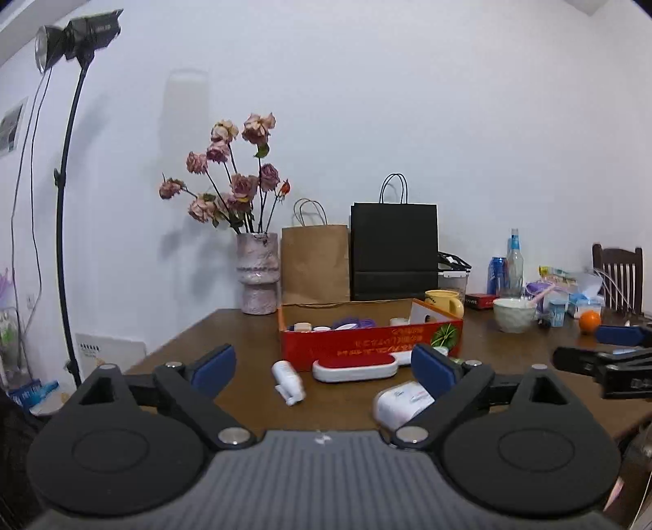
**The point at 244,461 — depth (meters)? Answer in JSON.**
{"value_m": 0.051}

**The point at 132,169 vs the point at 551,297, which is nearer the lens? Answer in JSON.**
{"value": "point at 551,297"}

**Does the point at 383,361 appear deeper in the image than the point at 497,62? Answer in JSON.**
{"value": false}

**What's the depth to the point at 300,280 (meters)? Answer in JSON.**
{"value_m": 0.912}

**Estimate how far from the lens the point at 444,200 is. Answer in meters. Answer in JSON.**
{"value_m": 0.949}

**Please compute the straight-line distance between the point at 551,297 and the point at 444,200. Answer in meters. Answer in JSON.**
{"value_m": 0.477}

